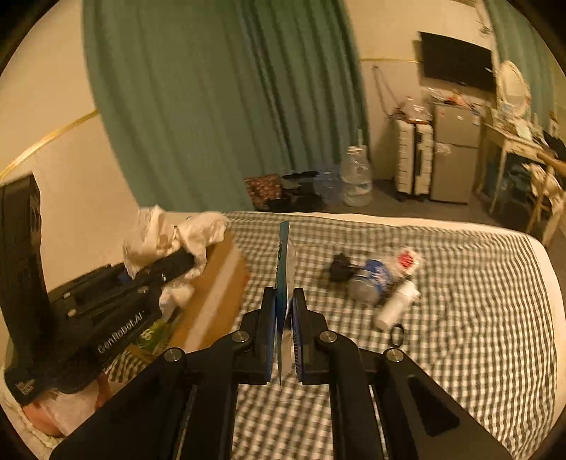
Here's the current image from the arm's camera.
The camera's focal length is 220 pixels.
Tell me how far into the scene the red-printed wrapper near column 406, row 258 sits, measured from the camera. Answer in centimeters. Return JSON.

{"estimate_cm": 38.9}

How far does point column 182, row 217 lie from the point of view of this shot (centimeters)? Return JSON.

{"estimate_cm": 75.2}

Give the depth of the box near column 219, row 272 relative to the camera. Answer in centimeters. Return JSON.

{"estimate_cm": 34.8}

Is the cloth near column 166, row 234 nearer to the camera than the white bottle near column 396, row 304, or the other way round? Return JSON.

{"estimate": "cloth"}

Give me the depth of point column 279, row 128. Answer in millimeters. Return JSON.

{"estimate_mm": 1924}

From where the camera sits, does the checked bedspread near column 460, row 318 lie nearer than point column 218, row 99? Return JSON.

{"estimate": true}

